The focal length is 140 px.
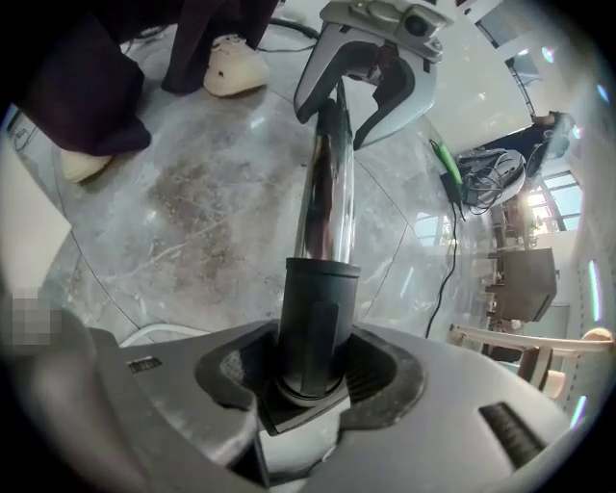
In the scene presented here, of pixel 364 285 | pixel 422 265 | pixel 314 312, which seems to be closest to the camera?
pixel 314 312

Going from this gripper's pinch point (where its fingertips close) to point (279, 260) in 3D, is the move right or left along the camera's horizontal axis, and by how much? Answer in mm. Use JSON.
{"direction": "left", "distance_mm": 30}

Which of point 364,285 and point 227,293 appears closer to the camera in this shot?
point 227,293

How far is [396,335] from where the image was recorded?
0.219 feet

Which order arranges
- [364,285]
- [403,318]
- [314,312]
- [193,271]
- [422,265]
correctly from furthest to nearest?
[422,265] > [403,318] > [364,285] > [193,271] > [314,312]

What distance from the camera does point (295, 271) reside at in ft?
0.276

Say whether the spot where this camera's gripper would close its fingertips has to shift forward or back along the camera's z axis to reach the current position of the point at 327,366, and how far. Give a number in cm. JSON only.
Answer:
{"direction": "back", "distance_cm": 3.3}

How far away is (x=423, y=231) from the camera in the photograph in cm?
31.1

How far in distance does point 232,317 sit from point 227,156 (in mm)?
200

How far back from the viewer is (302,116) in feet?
0.309

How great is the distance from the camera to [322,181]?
9.9 centimetres

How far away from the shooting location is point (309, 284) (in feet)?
0.267

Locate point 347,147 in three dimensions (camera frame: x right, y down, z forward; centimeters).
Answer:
(3.0, -7.9, 10.1)

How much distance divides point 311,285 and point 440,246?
0.470 metres

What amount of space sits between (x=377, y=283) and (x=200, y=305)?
25.7 centimetres

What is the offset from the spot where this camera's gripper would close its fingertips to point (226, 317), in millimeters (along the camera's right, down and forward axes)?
(-88, 27, 38)

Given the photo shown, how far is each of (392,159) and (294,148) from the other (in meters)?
0.247

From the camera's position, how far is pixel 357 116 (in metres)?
0.264

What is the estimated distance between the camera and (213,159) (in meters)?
0.150

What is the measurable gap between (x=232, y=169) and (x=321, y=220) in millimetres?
148

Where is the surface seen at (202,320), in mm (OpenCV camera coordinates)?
(-122, 83, 134)

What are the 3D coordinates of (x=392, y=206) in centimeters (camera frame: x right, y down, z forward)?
(16.5, -8.2, 26.6)

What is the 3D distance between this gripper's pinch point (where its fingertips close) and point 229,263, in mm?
101

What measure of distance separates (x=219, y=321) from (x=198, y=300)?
0.109ft

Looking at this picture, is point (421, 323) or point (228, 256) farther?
point (421, 323)

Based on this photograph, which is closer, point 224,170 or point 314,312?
point 314,312

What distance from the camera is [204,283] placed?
13.9cm
